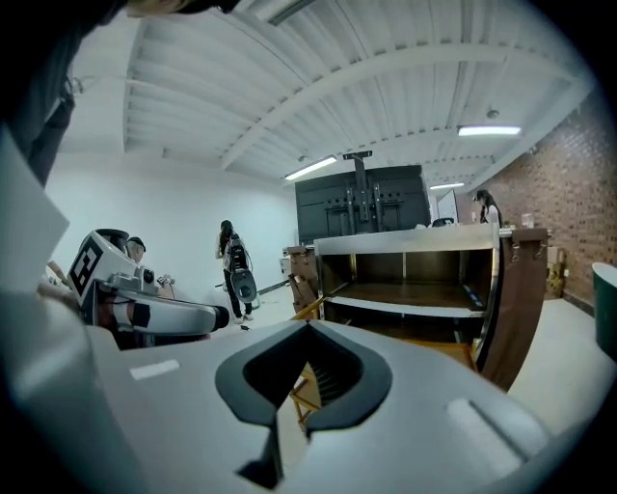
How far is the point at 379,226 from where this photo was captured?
1014mm

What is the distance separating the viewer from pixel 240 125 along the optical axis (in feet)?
5.405

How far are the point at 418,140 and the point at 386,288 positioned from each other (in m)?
2.935

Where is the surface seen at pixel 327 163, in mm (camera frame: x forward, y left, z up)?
(2262, -288, 1425)

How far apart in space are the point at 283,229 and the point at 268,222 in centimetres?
46.3

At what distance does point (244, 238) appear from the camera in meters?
2.769

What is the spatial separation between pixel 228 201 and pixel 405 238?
2969 millimetres

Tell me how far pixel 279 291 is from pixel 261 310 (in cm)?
82.8

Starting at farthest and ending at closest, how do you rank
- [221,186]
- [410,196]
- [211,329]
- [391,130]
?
[221,186], [391,130], [410,196], [211,329]

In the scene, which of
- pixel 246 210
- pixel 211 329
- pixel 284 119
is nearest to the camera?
pixel 211 329

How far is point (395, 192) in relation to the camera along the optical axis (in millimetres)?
992

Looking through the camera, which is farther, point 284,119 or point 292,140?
point 292,140

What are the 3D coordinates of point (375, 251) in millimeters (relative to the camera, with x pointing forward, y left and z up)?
(538, -253, -15)

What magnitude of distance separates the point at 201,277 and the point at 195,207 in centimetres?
119.1

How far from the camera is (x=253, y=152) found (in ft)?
7.565

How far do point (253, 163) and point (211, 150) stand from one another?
865 mm

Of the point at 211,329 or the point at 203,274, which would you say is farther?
the point at 203,274

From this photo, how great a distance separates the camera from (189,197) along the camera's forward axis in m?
1.995

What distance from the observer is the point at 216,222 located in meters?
2.365

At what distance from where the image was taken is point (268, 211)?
3.258 metres

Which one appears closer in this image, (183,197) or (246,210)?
(183,197)

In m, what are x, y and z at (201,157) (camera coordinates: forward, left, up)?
(2.107, 2.034, 1.688)

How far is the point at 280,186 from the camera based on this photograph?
11.677ft
